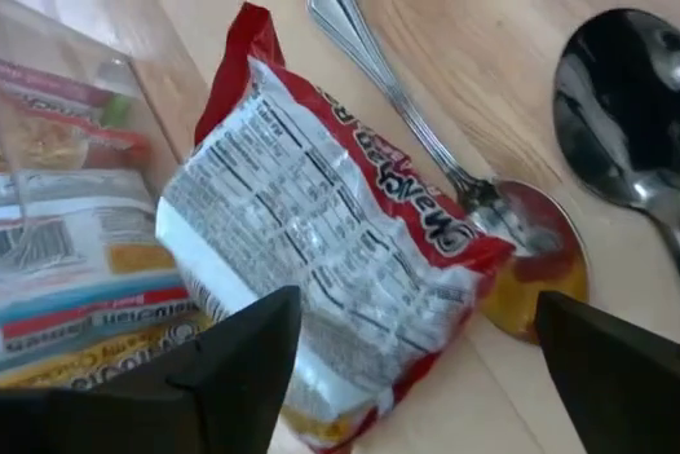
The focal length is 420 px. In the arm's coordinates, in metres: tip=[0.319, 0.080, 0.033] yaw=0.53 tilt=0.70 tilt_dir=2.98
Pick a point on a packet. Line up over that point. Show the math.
Packet: pixel (413, 375)
Where the gripper would land: (443, 302)
Error right in the image ≈ -0.014 m
Error up in the image ≈ -0.024 m
Image right, in the arm's axes = (cos(yaw), sin(yaw)) = (cos(0.53), sin(0.53)) = (0.863, 0.506)
Image up, in the arm's axes = (-sin(yaw), cos(yaw)) = (-0.506, 0.863)
Move = error right * image right + error up * image up = -0.014 * (0.863, 0.506) + (-0.024) * (-0.506, 0.863) = (0.000, -0.028) m
New position = tip + move = (0.319, 0.080) + (0.000, -0.028) = (0.319, 0.052) m
Length of the move = sqrt(0.000^2 + (-0.028)^2) = 0.028 m
Lined up before moving (within 0.02 m)? 0.028 >= 0.02, so no
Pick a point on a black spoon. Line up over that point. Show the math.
Black spoon: pixel (634, 89)
Where the gripper would land: (443, 302)
Error right in the image ≈ 0.049 m
Error up in the image ≈ 0.057 m
Image right, in the arm's axes = (cos(yaw), sin(yaw)) = (cos(0.53), sin(0.53)) = (0.863, 0.506)
Image up, in the arm's axes = (-sin(yaw), cos(yaw)) = (-0.506, 0.863)
Move = error right * image right + error up * image up = 0.049 * (0.863, 0.506) + 0.057 * (-0.506, 0.863) = (0.013, 0.074) m
New position = tip + move = (0.319, 0.080) + (0.013, 0.074) = (0.332, 0.154) m
Length of the move = sqrt(0.013^2 + 0.074^2) = 0.075 m
Lined up before moving (within 0.02 m)? 0.075 >= 0.02, so no
